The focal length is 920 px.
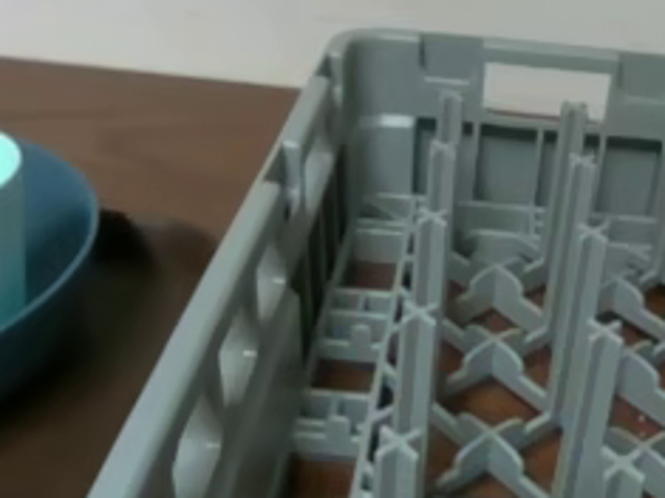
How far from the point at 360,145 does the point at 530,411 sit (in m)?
0.159

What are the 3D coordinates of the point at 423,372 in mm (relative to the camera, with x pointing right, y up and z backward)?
(30, -39, -293)

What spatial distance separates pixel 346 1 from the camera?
0.583 m

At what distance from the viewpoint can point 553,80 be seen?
0.580 metres

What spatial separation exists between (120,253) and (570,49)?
23.2 cm

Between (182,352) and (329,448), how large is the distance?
0.373 feet

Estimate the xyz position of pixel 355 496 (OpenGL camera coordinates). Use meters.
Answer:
(0.008, -0.081, -0.304)

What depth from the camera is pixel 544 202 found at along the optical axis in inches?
17.76

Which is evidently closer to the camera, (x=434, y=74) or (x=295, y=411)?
(x=295, y=411)

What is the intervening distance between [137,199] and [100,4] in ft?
0.620

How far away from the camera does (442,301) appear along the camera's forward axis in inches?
14.70

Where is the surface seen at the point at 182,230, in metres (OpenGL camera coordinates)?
(-0.071, 0.009, -0.469)

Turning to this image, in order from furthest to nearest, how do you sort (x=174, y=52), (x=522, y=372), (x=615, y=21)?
(x=174, y=52), (x=615, y=21), (x=522, y=372)

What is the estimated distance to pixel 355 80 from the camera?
42.3 centimetres

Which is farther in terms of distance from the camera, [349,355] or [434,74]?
[434,74]

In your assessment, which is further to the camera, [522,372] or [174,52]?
[174,52]

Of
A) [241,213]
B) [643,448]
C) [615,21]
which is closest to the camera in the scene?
[241,213]

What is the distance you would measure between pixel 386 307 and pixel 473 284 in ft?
0.141

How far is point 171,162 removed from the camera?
20.90 inches

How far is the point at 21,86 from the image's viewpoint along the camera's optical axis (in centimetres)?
61.6

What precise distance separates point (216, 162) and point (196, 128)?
0.149 ft

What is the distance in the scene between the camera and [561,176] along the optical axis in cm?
41.4

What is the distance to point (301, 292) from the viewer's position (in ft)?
1.140
